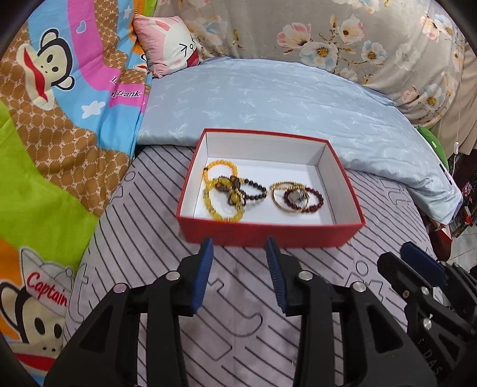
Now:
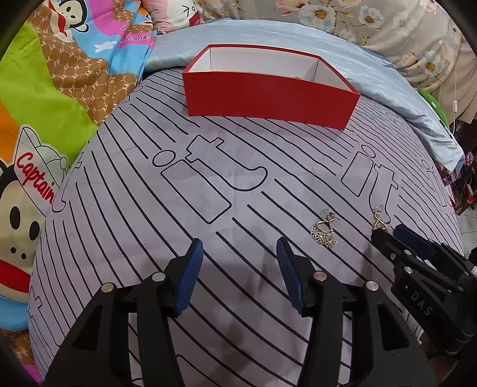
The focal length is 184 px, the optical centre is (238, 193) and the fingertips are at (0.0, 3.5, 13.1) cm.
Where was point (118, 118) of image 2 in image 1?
[114, 227]
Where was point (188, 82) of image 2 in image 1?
[184, 224]
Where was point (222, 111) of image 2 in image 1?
[221, 243]
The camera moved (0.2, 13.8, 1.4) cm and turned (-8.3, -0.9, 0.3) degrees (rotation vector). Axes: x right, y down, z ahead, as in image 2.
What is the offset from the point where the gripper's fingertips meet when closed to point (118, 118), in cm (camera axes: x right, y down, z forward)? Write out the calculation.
In image 1: (114, 227)
Lens distortion: too large to triangulate
Depth by eye ~ 22.7 cm
Right of the camera ~ -18.9 cm
Down from the camera ~ -11.8 cm
From the fingertips = (right, down, depth) - fingertips = (-18.9, -11.8, 22.7) - (0.0, 3.5, 13.1) = (-18.9, -15.3, 9.6) cm
If I closed now, would that point be between the fingertips? no
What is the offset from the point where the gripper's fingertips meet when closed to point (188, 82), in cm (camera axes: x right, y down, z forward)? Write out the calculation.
In image 1: (184, 224)
Lens distortion: too large to triangulate
Depth by eye ~ 18.4 cm
Right of the camera ~ -5.9 cm
Down from the camera ~ -13.2 cm
From the fingertips = (right, down, depth) - fingertips = (-5.9, -13.2, 18.4) - (0.0, 3.5, 13.1) = (-5.9, -16.7, 5.3) cm
If I closed now, would that point be between the fingertips? no
